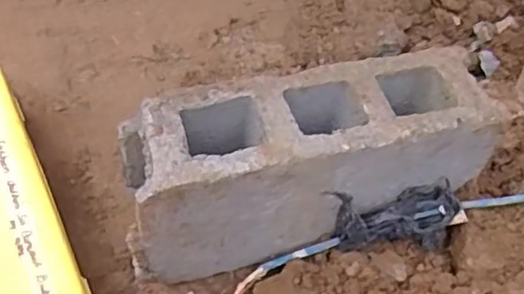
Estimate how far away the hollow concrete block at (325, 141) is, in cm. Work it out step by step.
Edges: (129, 189), (506, 114)
Actual size ≈ 42.0 cm
Size in the image = √((506 - 129)² + (189 - 114)²) = 384 px
Focal length ≈ 640 px
Distance = focal length × actual size / size in the image = 640 × 42.0 / 384 = 70.0 cm
